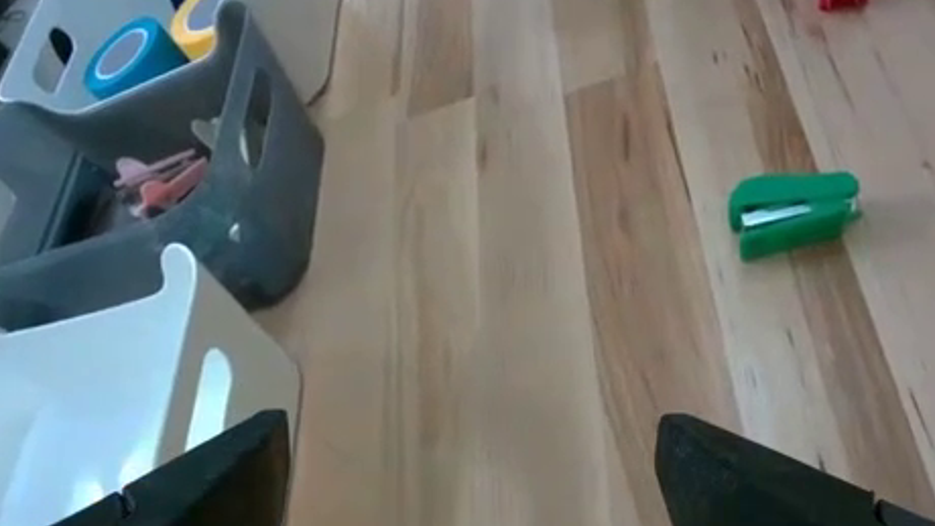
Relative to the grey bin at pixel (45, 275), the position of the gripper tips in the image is lower.
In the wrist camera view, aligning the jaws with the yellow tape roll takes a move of 14.6 cm left and 10.5 cm up.
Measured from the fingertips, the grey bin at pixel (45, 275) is 25.8 cm away.
